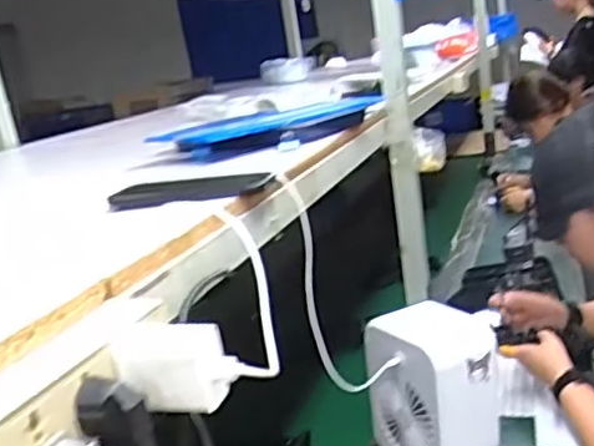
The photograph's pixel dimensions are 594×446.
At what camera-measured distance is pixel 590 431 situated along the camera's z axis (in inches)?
39.16

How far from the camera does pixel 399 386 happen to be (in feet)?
3.312

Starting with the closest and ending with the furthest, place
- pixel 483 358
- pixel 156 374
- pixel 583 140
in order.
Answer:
pixel 156 374, pixel 483 358, pixel 583 140

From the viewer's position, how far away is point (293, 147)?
1.017 metres

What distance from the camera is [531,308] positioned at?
51.07 inches

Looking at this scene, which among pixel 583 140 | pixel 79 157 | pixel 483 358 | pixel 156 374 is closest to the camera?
pixel 156 374

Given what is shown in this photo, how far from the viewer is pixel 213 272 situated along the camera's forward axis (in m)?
0.655

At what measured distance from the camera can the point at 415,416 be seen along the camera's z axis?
1.000 m

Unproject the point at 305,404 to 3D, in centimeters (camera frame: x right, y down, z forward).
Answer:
(1.3, 28.3, 116.6)

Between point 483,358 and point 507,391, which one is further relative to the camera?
point 507,391

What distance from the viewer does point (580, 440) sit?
1024 mm

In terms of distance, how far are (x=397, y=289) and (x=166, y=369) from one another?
1.092m

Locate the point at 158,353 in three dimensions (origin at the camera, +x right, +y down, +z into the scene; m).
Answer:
(-0.082, 0.078, 0.460)

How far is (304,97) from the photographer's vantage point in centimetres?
204.8

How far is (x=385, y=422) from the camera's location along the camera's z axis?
1067 millimetres

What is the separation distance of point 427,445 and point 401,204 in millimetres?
573

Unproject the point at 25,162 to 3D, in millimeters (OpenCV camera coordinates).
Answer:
(-535, -117, 1593)

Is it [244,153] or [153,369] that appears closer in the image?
[153,369]

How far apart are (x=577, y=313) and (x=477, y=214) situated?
1145mm

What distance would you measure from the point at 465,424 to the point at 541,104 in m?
1.773

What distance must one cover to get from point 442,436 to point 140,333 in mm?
607

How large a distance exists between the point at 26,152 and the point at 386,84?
2.552 ft

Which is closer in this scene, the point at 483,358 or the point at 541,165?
the point at 483,358
